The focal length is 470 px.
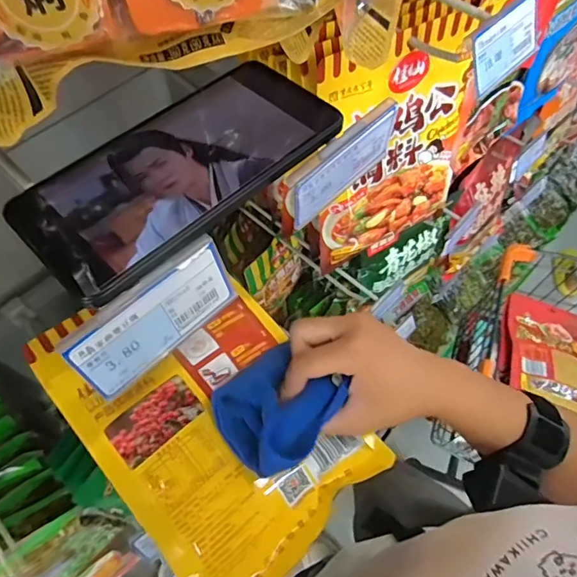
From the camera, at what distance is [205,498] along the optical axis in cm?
32.5

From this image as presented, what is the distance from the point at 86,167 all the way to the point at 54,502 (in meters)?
0.524

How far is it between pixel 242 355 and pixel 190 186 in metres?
0.185

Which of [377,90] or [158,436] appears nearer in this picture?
[158,436]

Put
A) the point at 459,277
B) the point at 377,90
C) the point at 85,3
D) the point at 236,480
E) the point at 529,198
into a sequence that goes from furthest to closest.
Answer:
the point at 459,277
the point at 529,198
the point at 377,90
the point at 236,480
the point at 85,3

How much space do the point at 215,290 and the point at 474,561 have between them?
0.198 meters

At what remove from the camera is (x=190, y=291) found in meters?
0.220

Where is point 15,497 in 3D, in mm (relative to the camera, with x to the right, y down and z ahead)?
(-321, 245, 552)

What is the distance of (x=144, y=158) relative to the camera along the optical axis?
23.5 cm

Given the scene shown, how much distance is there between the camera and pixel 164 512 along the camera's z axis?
319 millimetres

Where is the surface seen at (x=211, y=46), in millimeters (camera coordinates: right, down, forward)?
(-34, -107, 204)

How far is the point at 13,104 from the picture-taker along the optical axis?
0.675 feet

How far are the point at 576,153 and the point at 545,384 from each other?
114.1 cm

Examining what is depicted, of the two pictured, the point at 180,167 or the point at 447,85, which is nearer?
the point at 180,167

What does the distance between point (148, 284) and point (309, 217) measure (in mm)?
104

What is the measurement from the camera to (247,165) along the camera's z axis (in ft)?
0.761

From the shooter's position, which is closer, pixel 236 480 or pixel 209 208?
pixel 209 208

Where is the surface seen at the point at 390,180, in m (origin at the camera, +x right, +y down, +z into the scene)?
(0.104, -0.110, 0.474)

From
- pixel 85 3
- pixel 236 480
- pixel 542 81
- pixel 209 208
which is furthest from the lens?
pixel 542 81

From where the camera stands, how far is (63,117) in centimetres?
54.0

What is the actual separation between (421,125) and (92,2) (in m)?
0.336

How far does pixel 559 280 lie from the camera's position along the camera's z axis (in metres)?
0.858

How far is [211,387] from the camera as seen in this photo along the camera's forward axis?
1.161 ft
